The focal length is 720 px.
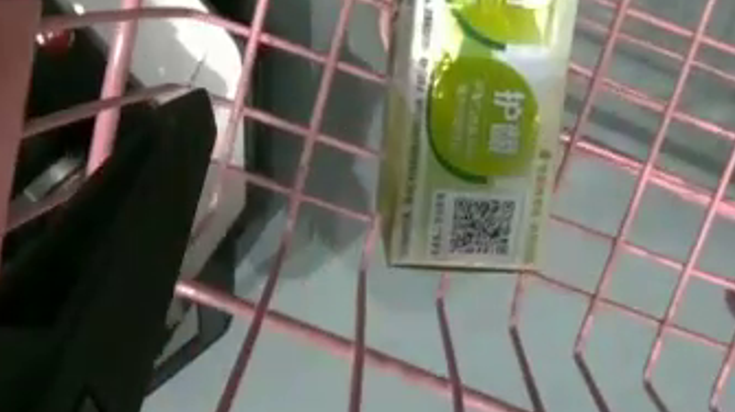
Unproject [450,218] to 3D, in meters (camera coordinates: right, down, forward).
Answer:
(0.021, 0.003, 0.186)

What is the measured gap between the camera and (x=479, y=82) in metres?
0.178

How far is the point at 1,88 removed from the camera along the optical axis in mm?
128

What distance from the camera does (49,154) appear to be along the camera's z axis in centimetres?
72.6

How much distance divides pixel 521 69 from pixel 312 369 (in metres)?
0.724

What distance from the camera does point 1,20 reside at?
0.122m

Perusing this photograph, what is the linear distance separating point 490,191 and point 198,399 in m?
0.777

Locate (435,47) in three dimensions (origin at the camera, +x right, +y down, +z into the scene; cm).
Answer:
(1.6, -3.9, 17.5)

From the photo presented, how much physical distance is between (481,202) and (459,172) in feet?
0.033

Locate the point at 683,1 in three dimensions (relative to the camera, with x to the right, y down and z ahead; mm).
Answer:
(344, -223, 752)

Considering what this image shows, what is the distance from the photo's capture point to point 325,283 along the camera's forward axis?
0.839 metres

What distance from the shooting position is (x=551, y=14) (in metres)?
0.177

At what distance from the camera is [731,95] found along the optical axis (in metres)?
0.743

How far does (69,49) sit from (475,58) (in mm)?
553

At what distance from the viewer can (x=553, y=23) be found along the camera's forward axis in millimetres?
177

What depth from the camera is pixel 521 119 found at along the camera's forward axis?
7.15 inches
